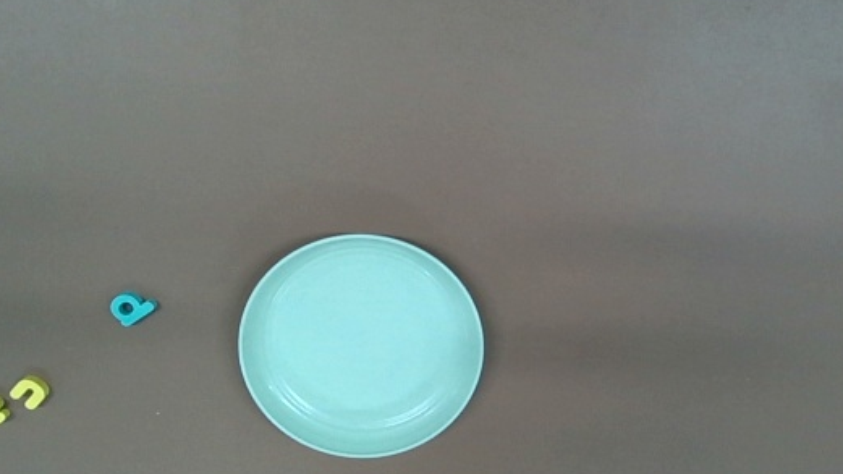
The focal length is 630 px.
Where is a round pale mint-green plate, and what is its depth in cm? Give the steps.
Position in the image: (361, 330)
Endpoints: (240, 346), (482, 346)
Size in the image = 482 − 240 = 242 px
True size ≈ 19.7 cm
Distance from the camera = focal length × true size / size in the image = 630 × 19.7 / 242 = 51.3 cm
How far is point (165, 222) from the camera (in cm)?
49.1
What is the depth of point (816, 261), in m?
0.538
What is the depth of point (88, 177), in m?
0.477
